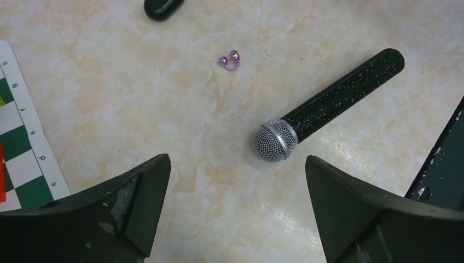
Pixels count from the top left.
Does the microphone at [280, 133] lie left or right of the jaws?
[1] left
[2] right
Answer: 2
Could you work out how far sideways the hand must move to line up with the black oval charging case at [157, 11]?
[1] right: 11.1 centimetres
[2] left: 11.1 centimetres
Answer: 2
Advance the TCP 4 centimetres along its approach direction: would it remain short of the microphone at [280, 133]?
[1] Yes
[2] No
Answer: 1
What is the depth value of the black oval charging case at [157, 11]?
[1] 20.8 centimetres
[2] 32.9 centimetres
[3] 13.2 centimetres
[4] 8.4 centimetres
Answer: 2
